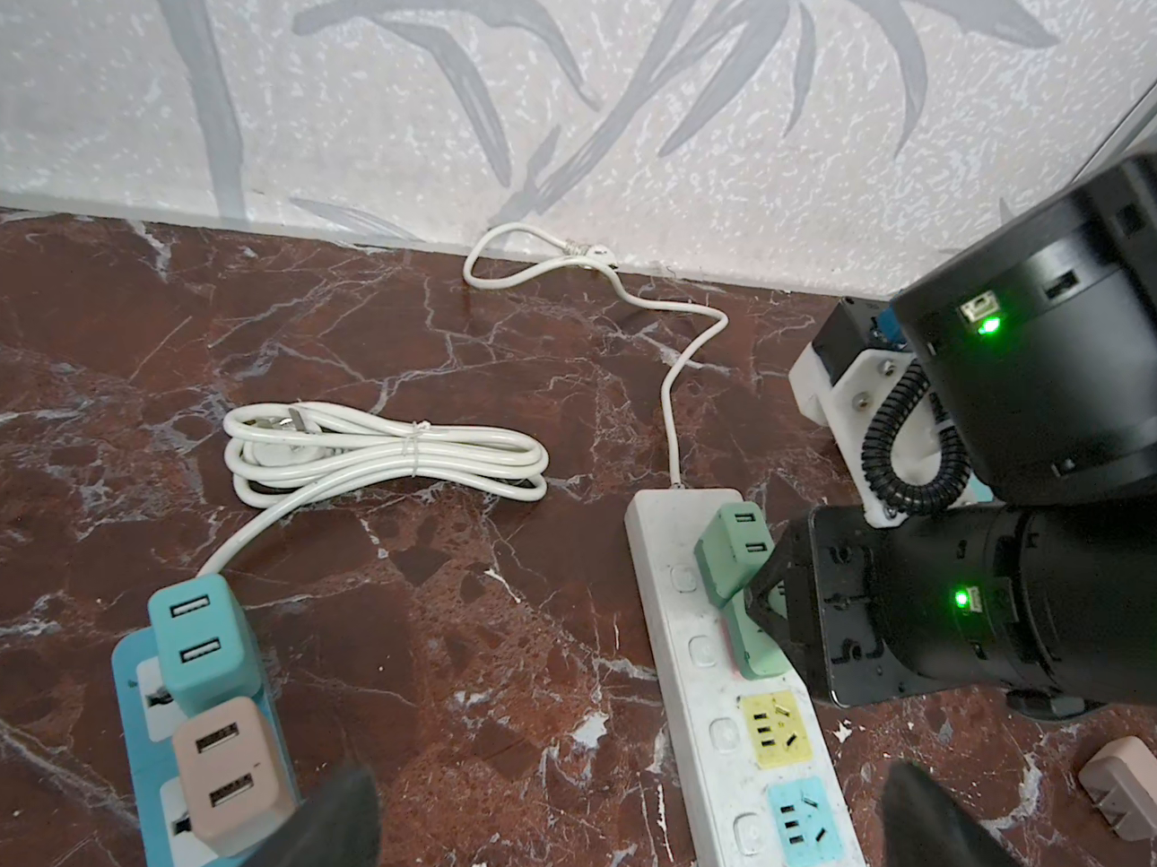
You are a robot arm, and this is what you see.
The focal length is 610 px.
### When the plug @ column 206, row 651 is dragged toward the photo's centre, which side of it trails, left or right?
Left.

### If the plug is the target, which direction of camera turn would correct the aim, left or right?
Left.

